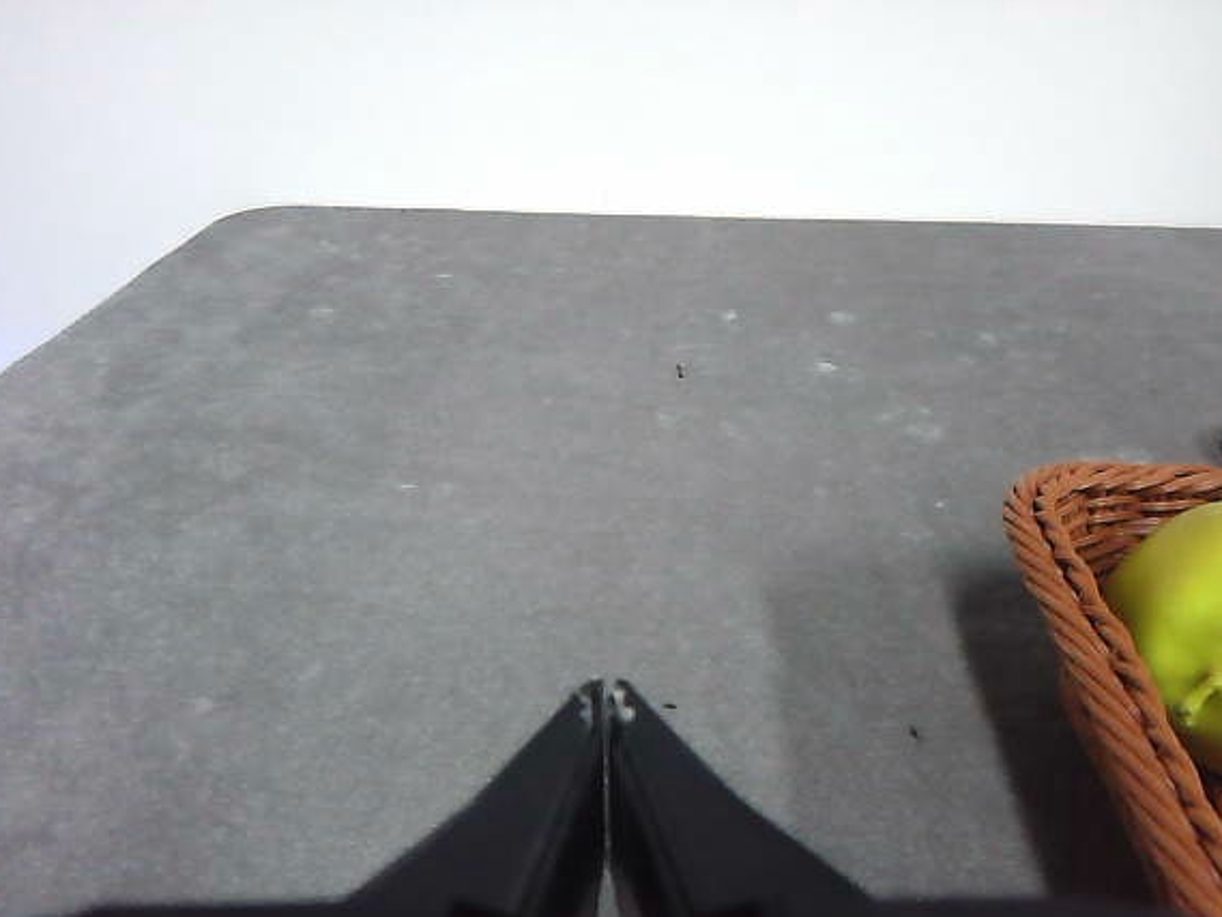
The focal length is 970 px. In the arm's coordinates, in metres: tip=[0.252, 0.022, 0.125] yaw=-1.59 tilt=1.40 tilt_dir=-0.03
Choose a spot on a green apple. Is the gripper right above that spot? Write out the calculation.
Green apple: pixel (1212, 634)
Going straight down, the gripper lands: below the picture
Offset right in the picture ≈ 0.142 m
Offset up in the picture ≈ 0.082 m
Picture right, in the arm's axes = (cos(yaw), sin(yaw)) = (cos(-1.59), sin(-1.59)) = (-0.019, -1.000)
Picture up, in the arm's axes = (-sin(yaw), cos(yaw)) = (1.000, -0.019)
Move = offset right × picture right + offset up × picture up = 0.142 × (-0.019, -1.000) + 0.082 × (1.000, -0.019) = (0.079, -0.144) m
Target = tip + move = (0.252, 0.022) + (0.079, -0.144) = (0.331, -0.122) m
Length of the move = √(0.079² + (-0.144)²) = 0.164 m
Lined up (within 0.02 m)? 0.164 ≥ 0.02, so no
